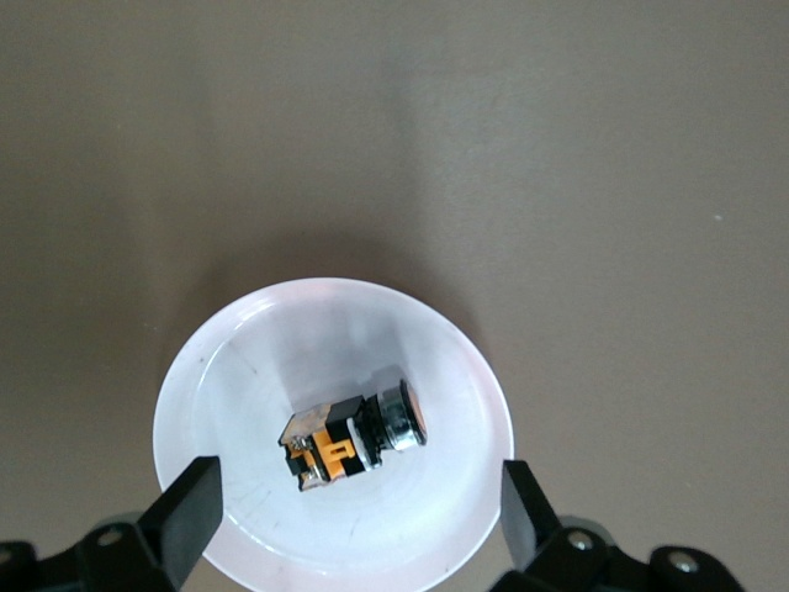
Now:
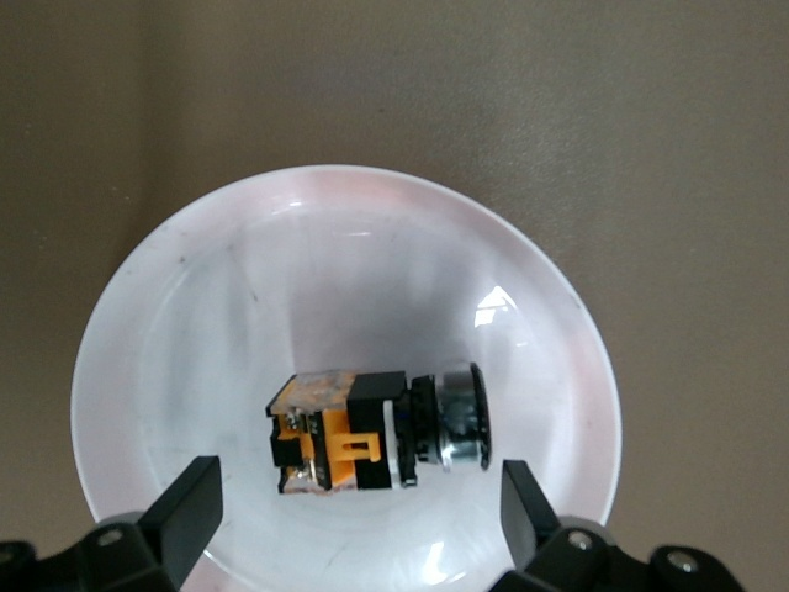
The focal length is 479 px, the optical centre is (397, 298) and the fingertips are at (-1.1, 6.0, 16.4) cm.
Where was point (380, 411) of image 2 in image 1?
[346, 426]
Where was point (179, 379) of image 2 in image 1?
[220, 436]
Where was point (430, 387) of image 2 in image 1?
[376, 403]
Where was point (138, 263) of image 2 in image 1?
[175, 371]
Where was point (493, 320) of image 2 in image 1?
[412, 346]
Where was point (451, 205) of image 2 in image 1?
[362, 286]
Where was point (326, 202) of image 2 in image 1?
[283, 302]
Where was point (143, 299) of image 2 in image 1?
[184, 391]
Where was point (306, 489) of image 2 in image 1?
[316, 484]
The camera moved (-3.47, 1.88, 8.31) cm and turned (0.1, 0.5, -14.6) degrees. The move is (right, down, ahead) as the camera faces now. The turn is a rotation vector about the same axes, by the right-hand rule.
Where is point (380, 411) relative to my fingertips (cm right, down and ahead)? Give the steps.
Match in image 1: (346, 426)
Lens distortion: small
Corrected for the turn = (346, 426) rotated by (-0.1, -0.5, 14.6) degrees = (311, 409)
Disparity in x = 311 − 380 = -69 px
Pixels from centre = 311 − 397 = -86 px
Depth = (focal length × move right − pixels from centre × move ahead) ÷ disparity = (479 × (-3.47) − (-86) × 8.31) ÷ (-69) = (-1662.13 − (-714.66)) ÷ (-69) = -947.47 ÷ (-69) = 13.7 cm
Right of the camera = (x − centre x) × depth ÷ focal length = (380 − 397) × 13.7 ÷ 479 = -0.5 cm
Down from the camera = (y − centre y) × depth ÷ focal length = (411 − 298) × 13.7 ÷ 479 = 3.2 cm
Offset = (right, down, depth) − fingertips = (-0.5, 3.2, 13.7) − (-1.1, 6.0, 16.4) = (0.6, -2.8, -2.7) cm
If I closed now, would that point be between the fingertips? no
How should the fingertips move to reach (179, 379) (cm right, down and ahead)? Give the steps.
Match in image 1: (220, 436)
Lens distortion: small
Corrected for the turn = (220, 436) rotated by (-0.1, -0.5, 14.6) degrees = (186, 388)
Disparity in y = 388 − 379 = 9 px, too small to triangulate
Estimated depth ≈ 17.4 cm
Right of the camera = (x − centre x) × depth ÷ focal length = (179 − 397) × 17.4 ÷ 479 = -7.9 cm
Down from the camera = (y − centre y) × depth ÷ focal length = (379 − 298) × 17.4 ÷ 479 = 2.9 cm
Offset = (right, down, depth) − fingertips = (-7.9, 2.9, 17.4) − (-1.1, 6.0, 16.4) = (-6.8, -3.1, 1.0) cm
If I closed now, would that point be between the fingertips? no
